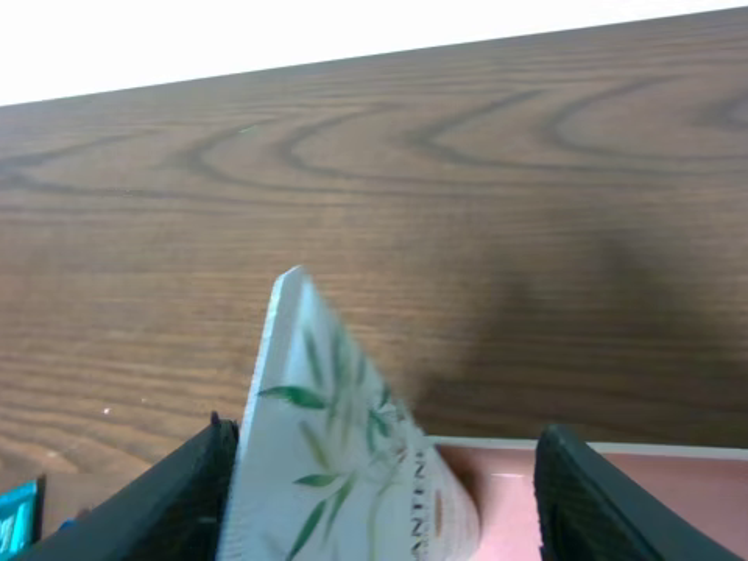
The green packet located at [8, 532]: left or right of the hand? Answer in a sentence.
Aligning the TCP with the green packet located at [8, 532] requires a shift to the left.
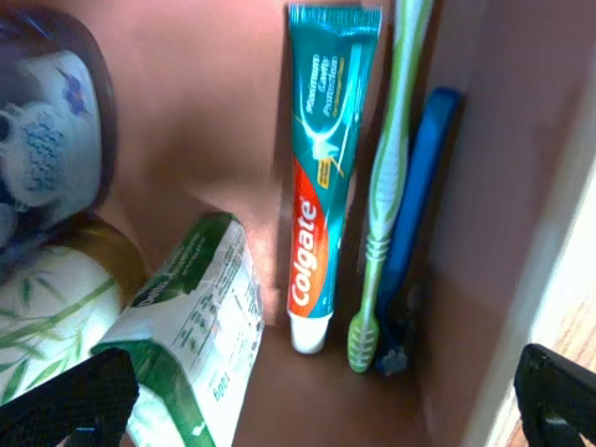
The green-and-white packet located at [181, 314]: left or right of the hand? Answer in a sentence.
Aligning the TCP with the green-and-white packet located at [181, 314] requires a shift to the left.
